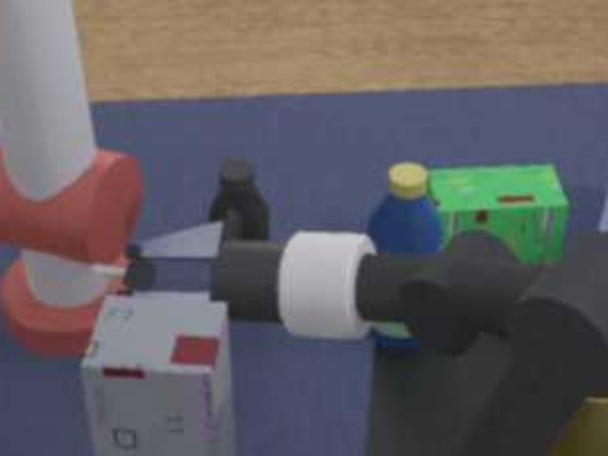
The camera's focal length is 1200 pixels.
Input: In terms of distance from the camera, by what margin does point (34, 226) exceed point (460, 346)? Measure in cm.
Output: about 16.1 centimetres
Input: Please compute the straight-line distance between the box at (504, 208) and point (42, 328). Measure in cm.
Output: about 41.5 centimetres
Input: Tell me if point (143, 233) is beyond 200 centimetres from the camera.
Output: no
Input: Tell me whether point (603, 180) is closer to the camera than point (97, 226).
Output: no
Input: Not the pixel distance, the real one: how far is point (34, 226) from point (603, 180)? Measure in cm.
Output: about 58.7 centimetres
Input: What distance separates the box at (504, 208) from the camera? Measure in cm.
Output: about 108.0 centimetres
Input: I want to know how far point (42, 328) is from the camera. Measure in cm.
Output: about 102.3 centimetres
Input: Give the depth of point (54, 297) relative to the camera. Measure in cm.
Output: about 103.3 centimetres
